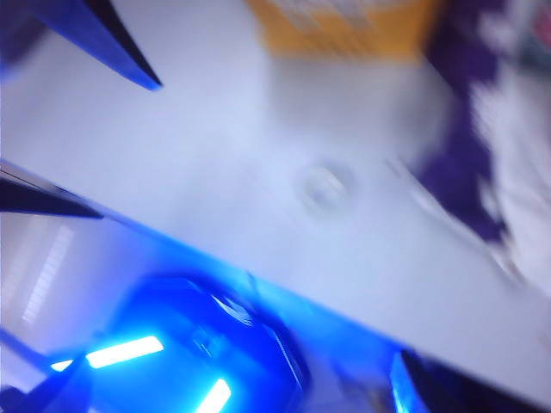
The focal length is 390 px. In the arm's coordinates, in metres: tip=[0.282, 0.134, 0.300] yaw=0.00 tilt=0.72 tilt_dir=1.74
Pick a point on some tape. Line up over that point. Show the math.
Tape: pixel (323, 187)
Going straight down, the gripper lands at: (315, 291)
Gap right in the picture ≈ 0.007 m
Gap up in the picture ≈ 0.099 m
Picture right, in the arm's axes = (cos(yaw), sin(yaw)) = (cos(0.00), sin(0.00)) = (1.000, 0.000)
Picture up, in the arm's axes = (-sin(yaw), cos(yaw)) = (0.000, 1.000)
Move = gap right · picture right + gap up · picture up = 0.007 · (1.000, 0.000) + 0.099 · (0.000, 1.000) = (0.007, 0.099) m
Target = tip + move = (0.282, 0.134) + (0.007, 0.099) = (0.289, 0.233) m
Length of the move = √(0.007² + 0.099²) = 0.099 m
Lined up before moving (within 0.02 m)? 0.099 ≥ 0.02, so no
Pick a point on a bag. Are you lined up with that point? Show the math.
Bag: pixel (344, 27)
Going straight down, the gripper lands at: (315, 291)
Gap right in the picture ≈ 0.027 m
Gap up in the picture ≈ 0.218 m
Picture right, in the arm's axes = (cos(yaw), sin(yaw)) = (cos(0.00), sin(0.00)) = (1.000, 0.000)
Picture up, in the arm's axes = (-sin(yaw), cos(yaw)) = (0.000, 1.000)
Move = gap right · picture right + gap up · picture up = 0.027 · (1.000, 0.000) + 0.218 · (0.000, 1.000) = (0.027, 0.218) m
Target = tip + move = (0.282, 0.134) + (0.027, 0.218) = (0.309, 0.352) m
Length of the move = √(0.027² + 0.218²) = 0.220 m
Lined up (within 0.02 m)? 0.220 ≥ 0.02, so no
